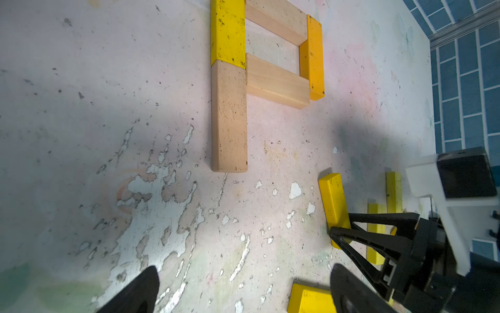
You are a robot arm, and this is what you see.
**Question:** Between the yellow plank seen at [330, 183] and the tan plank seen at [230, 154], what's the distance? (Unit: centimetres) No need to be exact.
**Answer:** 14 centimetres

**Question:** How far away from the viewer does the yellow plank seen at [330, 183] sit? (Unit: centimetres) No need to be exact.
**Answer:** 22 centimetres

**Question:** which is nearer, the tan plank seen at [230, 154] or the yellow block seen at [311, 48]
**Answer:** the tan plank

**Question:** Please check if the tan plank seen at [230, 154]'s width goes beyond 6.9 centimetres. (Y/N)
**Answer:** N

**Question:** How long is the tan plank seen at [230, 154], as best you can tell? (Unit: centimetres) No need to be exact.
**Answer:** 9 centimetres

